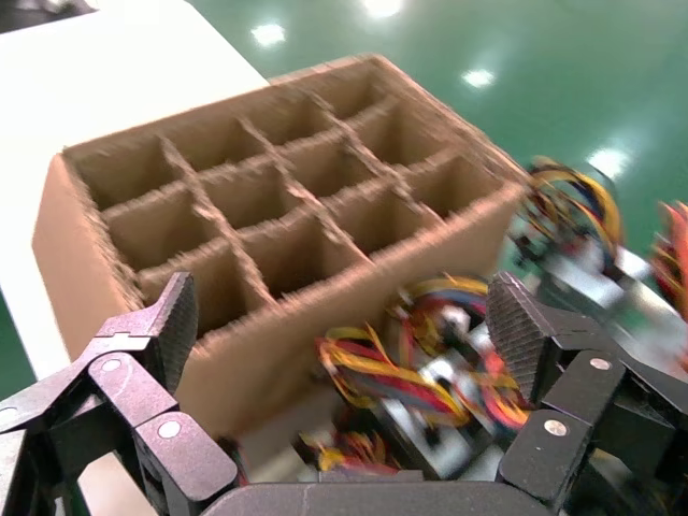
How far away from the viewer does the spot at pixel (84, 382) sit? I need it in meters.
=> About 0.097 m.
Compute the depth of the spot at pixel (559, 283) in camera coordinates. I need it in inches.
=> About 17.2 in.
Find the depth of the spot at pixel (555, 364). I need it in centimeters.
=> About 11.5 cm.
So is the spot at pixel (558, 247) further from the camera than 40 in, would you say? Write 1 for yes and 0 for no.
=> 0
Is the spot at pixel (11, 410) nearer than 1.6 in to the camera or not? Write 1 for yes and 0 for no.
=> 0
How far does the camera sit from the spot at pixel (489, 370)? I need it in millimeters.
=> About 328 mm.
